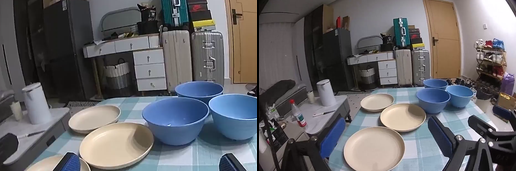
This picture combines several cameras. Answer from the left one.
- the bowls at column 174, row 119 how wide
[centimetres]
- About 14.9 centimetres.
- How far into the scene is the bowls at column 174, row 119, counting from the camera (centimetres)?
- It's roughly 49.5 centimetres from the lens.
